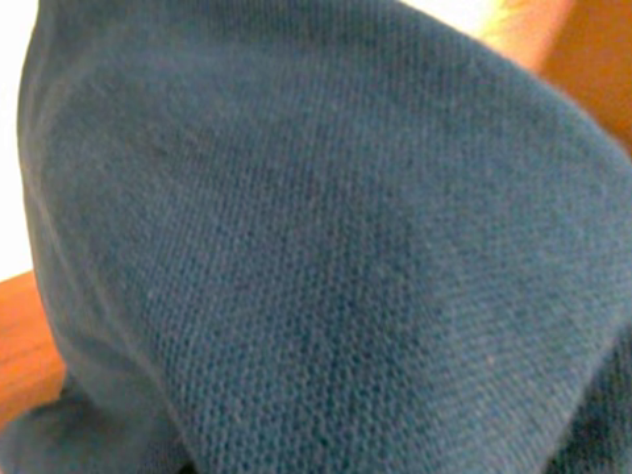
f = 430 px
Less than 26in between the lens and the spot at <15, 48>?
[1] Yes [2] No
1
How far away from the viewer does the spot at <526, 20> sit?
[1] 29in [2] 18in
1
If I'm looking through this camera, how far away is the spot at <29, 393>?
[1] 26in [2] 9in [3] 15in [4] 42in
3
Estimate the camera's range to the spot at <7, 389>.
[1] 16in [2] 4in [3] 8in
1
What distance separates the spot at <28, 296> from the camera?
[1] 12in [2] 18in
2
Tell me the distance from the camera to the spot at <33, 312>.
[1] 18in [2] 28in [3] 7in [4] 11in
1
